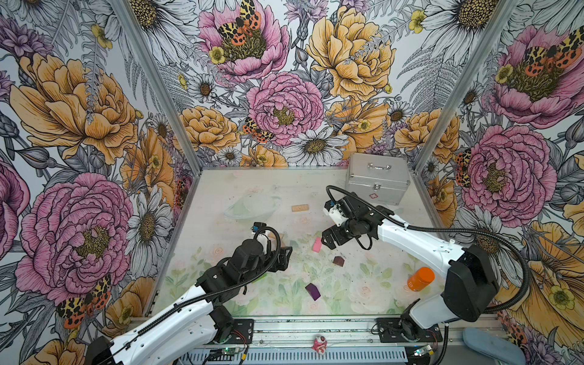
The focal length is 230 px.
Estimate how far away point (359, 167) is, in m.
1.03
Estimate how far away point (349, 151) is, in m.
1.20
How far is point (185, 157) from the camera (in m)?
1.16
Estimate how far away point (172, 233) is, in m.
1.04
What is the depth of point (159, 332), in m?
0.46
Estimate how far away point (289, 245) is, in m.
0.95
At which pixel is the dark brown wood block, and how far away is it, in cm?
(338, 260), 89.5 cm
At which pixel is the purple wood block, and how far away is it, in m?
(312, 290), 0.833 m
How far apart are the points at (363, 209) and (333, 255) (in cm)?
33.5
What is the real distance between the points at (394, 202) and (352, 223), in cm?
47.7
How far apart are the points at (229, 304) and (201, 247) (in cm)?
26.4
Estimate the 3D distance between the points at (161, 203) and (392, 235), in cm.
88.6
